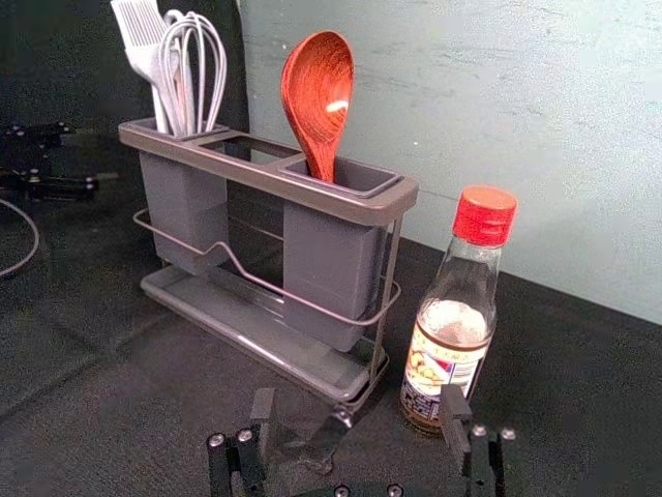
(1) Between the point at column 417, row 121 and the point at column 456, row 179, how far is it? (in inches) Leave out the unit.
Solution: 5.2
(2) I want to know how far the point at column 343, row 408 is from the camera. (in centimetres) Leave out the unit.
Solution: 29.1
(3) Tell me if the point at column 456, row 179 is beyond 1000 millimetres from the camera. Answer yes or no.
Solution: no
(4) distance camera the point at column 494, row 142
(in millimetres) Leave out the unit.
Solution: 704
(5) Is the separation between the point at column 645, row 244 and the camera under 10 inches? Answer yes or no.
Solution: no
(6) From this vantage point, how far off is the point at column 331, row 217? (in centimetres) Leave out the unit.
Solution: 24.2
